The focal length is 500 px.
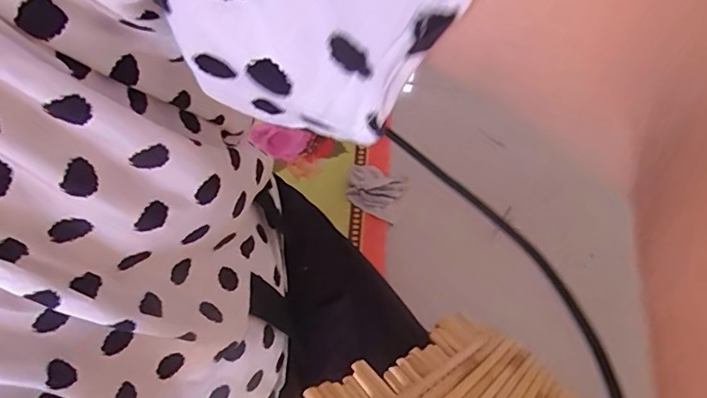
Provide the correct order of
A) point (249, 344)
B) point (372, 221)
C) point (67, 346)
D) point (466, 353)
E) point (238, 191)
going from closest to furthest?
1. point (67, 346)
2. point (238, 191)
3. point (249, 344)
4. point (466, 353)
5. point (372, 221)

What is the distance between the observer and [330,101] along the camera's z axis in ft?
0.50

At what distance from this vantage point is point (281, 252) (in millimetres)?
412

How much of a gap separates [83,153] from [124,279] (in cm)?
7.8

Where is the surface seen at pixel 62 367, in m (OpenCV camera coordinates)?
(-0.133, 0.077, 0.227)

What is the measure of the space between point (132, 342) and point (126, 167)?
0.11m

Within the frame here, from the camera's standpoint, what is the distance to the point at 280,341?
1.223 feet

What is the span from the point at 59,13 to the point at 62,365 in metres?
0.16

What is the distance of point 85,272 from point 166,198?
0.152 ft

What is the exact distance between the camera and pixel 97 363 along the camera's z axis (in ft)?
0.81

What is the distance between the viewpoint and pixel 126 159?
20.3 cm

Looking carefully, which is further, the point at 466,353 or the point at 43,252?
the point at 466,353

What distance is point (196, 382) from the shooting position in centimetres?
29.8

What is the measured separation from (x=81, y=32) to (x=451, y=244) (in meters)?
0.85

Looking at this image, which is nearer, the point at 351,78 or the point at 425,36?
the point at 425,36

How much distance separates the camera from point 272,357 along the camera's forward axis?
369 millimetres

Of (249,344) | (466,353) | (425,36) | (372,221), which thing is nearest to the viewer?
(425,36)

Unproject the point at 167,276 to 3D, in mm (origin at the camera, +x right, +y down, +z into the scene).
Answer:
(-102, 42, 272)

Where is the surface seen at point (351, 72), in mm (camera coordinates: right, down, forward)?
(-1, -35, 137)

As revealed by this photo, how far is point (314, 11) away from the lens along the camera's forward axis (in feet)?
0.39

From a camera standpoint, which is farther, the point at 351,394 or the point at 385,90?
the point at 351,394

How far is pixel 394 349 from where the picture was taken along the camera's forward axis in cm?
45.8

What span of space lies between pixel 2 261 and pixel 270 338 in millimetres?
214
